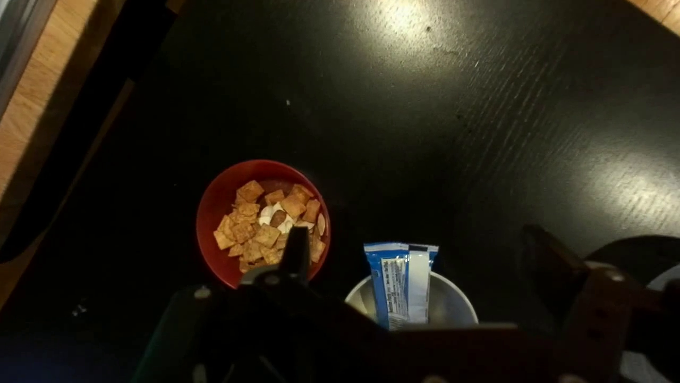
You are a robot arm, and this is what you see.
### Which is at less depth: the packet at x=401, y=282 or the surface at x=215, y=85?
the packet at x=401, y=282

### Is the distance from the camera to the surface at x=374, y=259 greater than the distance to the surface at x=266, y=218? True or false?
false

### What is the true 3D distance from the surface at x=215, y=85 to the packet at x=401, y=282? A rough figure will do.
25 centimeters

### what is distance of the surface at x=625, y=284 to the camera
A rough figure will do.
11 centimeters

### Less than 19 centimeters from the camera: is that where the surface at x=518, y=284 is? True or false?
false

